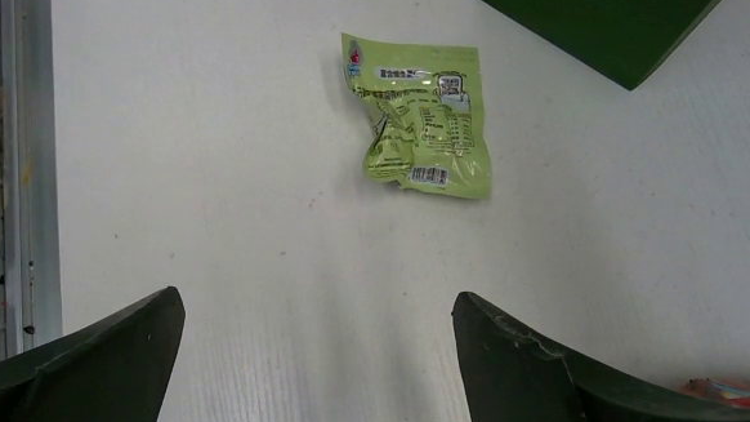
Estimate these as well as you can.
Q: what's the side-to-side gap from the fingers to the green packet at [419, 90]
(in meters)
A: right: 0.054 meters
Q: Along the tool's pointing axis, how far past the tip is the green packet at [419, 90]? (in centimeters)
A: 18.1 centimeters
